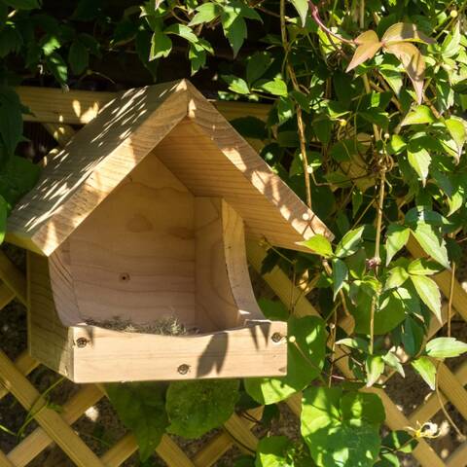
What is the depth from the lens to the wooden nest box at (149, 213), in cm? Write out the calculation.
Edges: (6, 235), (332, 235)
Physical span parallel to the image plane ≈ 27.1 cm
Span in the image = 332 − 6 = 326 px
Focal length ≈ 1200 px
Depth = focal length × physical span ÷ span in the image = 1200 × 27.1 ÷ 326 = 99.8 cm
